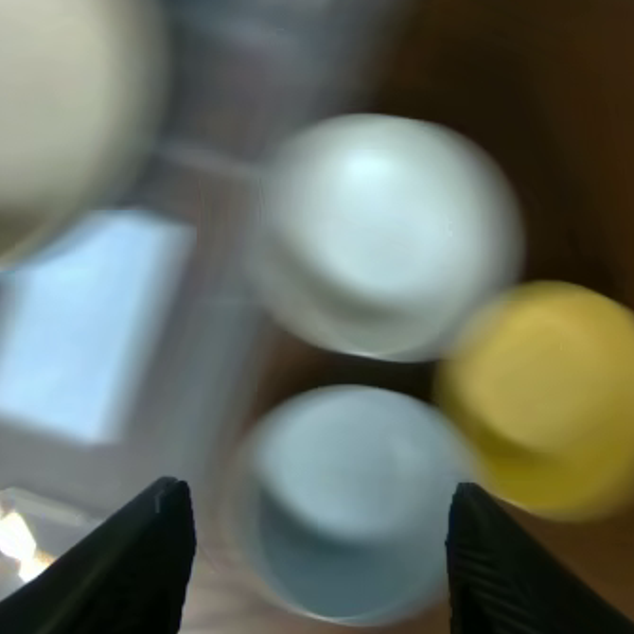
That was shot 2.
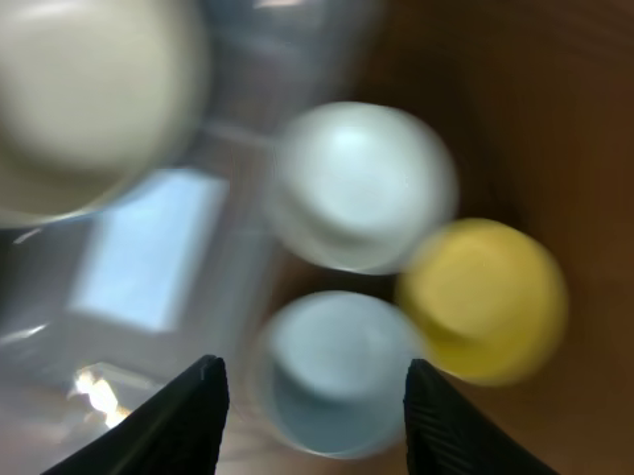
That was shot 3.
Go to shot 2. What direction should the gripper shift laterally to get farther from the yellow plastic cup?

Left

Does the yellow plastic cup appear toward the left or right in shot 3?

Right

